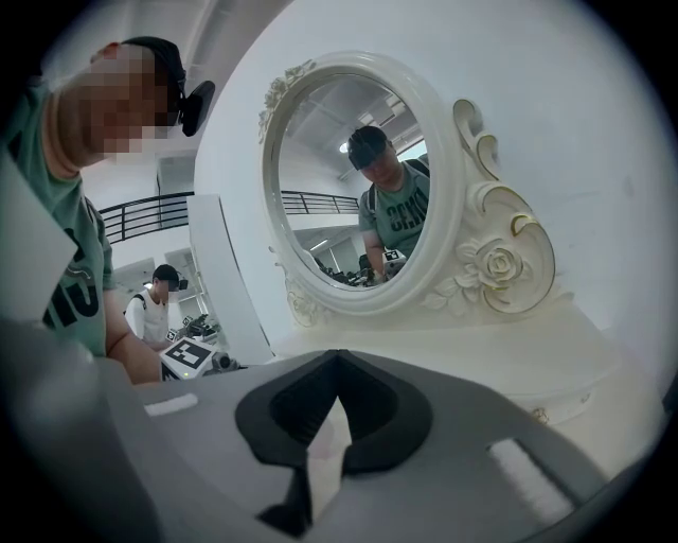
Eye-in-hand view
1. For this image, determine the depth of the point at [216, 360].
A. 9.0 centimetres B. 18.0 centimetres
B. 18.0 centimetres
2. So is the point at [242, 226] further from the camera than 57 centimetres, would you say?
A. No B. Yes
B. Yes
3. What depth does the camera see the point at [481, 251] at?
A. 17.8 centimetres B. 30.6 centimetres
A. 17.8 centimetres
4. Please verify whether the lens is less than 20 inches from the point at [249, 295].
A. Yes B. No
B. No
